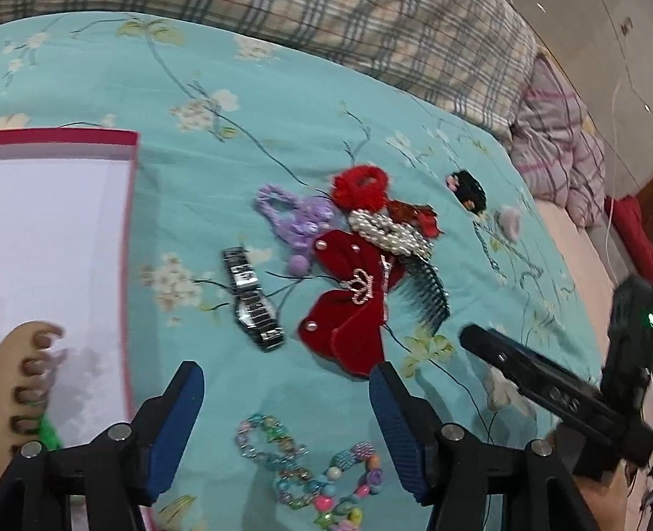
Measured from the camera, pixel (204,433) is 17 cm away.
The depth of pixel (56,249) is 16 cm.
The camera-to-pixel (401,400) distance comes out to 9 cm.
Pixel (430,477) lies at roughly 6 cm from the camera.
